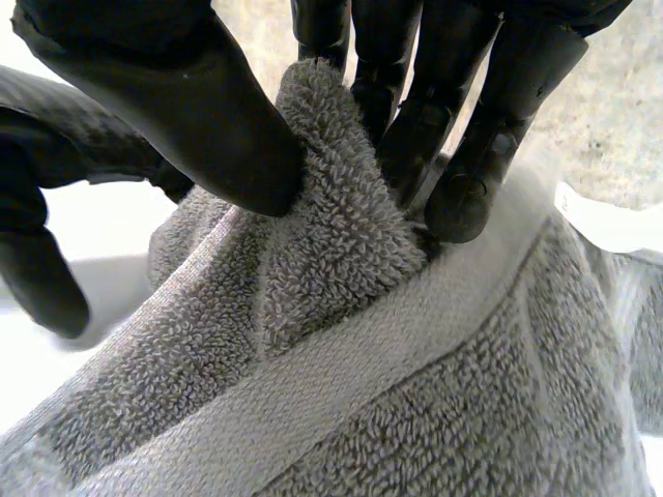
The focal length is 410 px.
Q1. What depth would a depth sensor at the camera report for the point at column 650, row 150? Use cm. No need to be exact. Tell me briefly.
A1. Maybe 54 cm.

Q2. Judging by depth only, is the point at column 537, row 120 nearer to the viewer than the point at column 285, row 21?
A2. Yes

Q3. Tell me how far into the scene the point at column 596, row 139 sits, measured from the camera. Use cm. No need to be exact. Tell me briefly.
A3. Roughly 57 cm.

